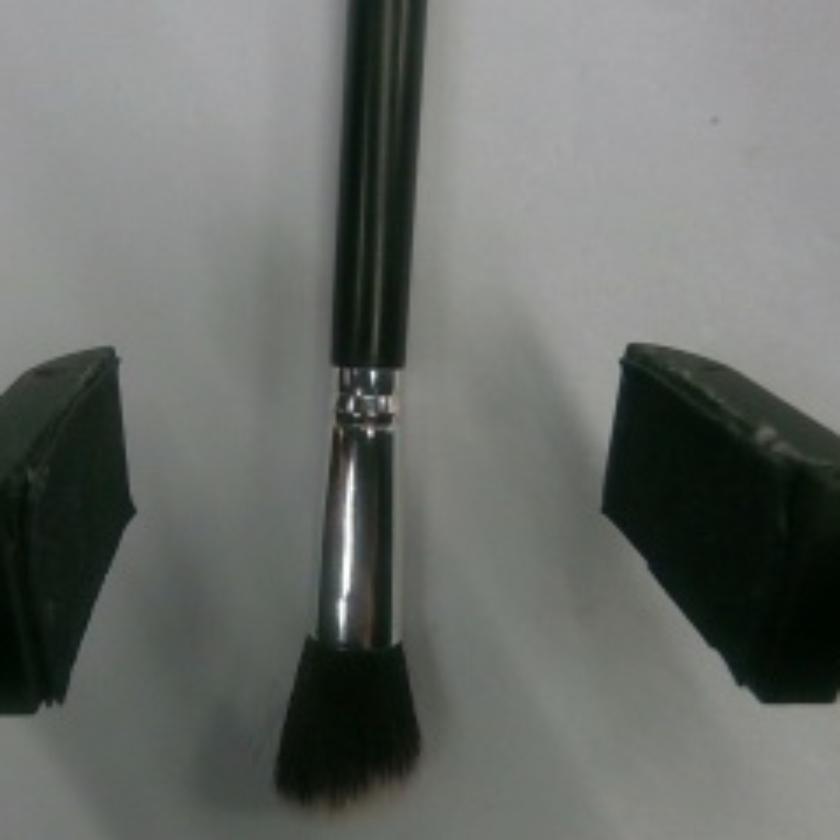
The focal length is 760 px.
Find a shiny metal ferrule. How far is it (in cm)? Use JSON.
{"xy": [358, 607], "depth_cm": 12.1}
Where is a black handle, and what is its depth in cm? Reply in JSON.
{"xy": [372, 159], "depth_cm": 11.1}
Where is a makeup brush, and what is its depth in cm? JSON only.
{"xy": [348, 747], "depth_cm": 12.2}
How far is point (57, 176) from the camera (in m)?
0.12
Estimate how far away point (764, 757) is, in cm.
12.8
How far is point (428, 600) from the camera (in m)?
0.13
